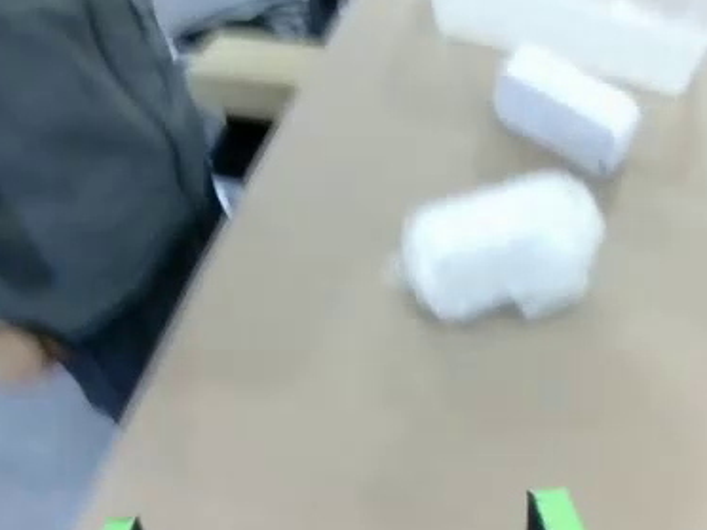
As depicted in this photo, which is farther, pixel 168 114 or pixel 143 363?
pixel 143 363

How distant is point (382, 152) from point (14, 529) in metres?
1.31

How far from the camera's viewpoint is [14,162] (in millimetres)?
528

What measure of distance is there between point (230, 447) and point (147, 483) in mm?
75

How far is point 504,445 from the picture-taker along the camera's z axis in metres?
0.51

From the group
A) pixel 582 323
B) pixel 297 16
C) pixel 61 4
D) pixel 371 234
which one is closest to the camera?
pixel 61 4

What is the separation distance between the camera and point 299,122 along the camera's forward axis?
70.7 centimetres

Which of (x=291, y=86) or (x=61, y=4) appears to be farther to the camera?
(x=291, y=86)

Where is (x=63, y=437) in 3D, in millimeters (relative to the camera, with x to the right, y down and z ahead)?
(-697, 407, 1523)

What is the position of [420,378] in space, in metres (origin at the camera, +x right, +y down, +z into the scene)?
(0.055, 0.091, 0.549)

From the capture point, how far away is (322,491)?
50.4cm

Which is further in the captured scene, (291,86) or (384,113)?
(291,86)

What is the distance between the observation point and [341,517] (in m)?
0.49

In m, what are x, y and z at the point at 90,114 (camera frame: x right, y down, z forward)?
(-0.227, -0.134, 0.563)

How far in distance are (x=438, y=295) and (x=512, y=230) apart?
7.6cm

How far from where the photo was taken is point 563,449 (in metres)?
0.51

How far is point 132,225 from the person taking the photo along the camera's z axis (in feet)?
2.19

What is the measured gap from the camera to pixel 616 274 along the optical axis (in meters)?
0.59

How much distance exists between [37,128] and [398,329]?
347 millimetres

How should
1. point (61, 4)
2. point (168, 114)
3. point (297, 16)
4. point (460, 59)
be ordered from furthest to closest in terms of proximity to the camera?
point (297, 16), point (460, 59), point (168, 114), point (61, 4)

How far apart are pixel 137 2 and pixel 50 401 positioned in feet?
4.17

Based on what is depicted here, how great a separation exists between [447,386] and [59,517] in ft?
4.06

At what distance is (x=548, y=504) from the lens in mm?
125
